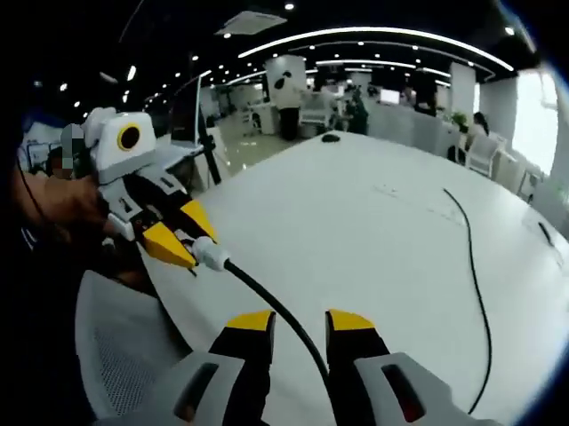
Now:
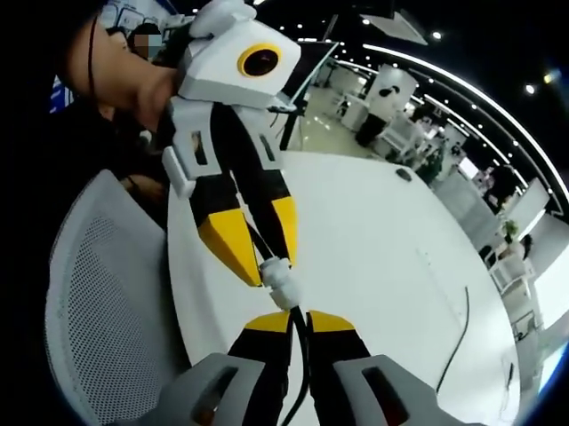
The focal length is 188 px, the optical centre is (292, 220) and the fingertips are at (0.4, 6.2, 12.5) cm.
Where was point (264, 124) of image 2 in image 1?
[158, 170]
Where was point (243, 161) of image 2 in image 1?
[154, 197]
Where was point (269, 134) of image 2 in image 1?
[165, 174]
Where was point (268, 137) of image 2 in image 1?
[165, 176]
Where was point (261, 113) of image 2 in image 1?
[154, 165]
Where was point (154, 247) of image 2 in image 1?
[153, 312]
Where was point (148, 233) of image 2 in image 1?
[145, 304]
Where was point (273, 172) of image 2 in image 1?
[176, 193]
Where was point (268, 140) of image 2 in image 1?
[165, 178]
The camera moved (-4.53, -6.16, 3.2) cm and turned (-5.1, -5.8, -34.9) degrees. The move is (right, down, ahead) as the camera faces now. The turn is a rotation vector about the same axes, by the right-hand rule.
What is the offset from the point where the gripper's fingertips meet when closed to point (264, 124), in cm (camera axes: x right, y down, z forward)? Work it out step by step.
Match in image 1: (158, 170)
Lens distortion: too large to triangulate
Estimated depth ≈ 13.5 cm
Right of the camera ≈ -2.3 cm
Down from the camera ≈ -7.6 cm
Offset = (right, down, depth) − fingertips = (-2.3, -7.6, 13.5) − (0.4, 6.2, 12.5) = (-2.7, -13.8, 1.0) cm
Between the fingers? no
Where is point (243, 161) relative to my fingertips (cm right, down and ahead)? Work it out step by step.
Match in image 1: (154, 197)
Lens distortion: too large to triangulate
Estimated depth ≈ 13.1 cm
Right of the camera ≈ -3.7 cm
Down from the camera ≈ -4.4 cm
Offset = (right, down, depth) − fingertips = (-3.7, -4.4, 13.1) − (0.4, 6.2, 12.5) = (-4.1, -10.6, 0.6) cm
Between the fingers? no
